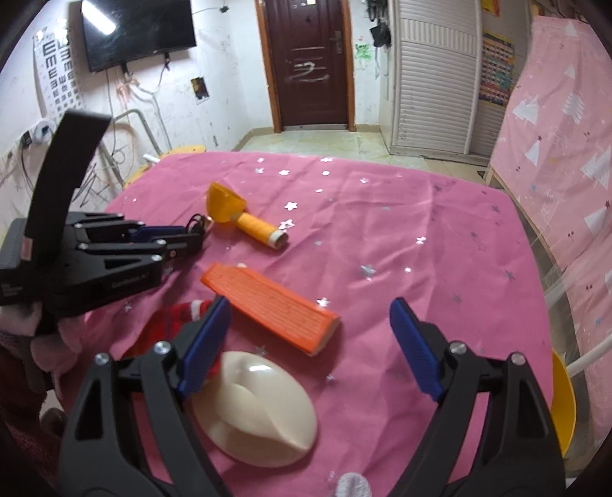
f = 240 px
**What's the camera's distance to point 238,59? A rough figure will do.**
around 72 inches

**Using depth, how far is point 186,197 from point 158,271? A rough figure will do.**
around 6 inches

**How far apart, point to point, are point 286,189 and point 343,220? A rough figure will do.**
around 3 inches

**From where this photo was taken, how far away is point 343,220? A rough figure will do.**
around 8 inches

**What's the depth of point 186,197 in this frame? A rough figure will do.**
around 10 inches

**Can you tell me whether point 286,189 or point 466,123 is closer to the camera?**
point 286,189

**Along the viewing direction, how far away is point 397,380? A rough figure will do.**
around 4 inches

